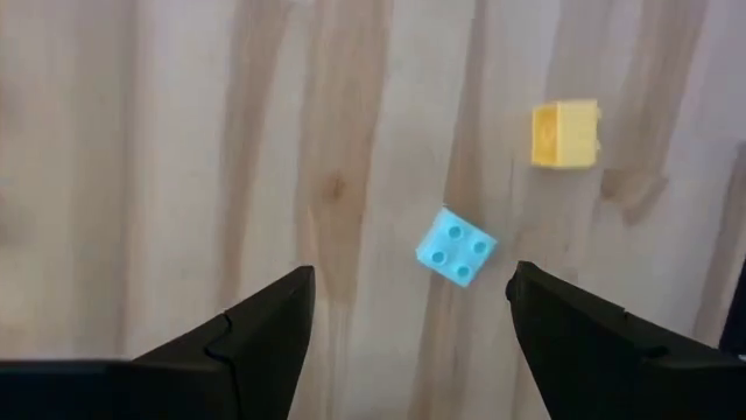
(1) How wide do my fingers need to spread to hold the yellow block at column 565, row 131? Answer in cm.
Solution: 3.4 cm
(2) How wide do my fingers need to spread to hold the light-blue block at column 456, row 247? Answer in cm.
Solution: 3.4 cm
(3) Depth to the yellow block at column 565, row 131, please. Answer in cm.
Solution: 18.5 cm
